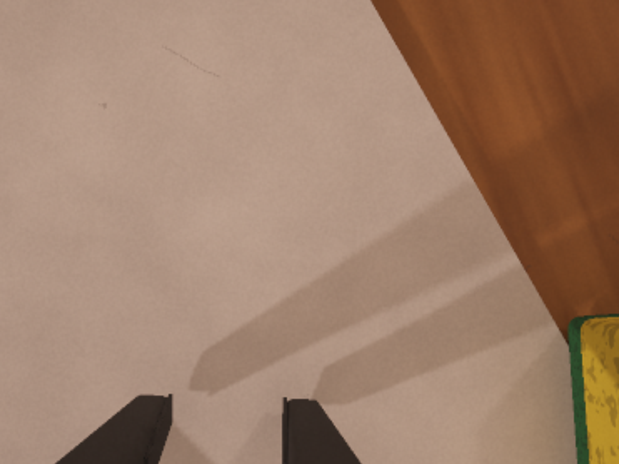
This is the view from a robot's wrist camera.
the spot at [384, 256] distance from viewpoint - 154 mm
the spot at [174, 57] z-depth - 156 mm
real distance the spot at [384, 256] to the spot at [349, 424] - 40 mm
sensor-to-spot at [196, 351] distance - 153 mm
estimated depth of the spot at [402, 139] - 155 mm
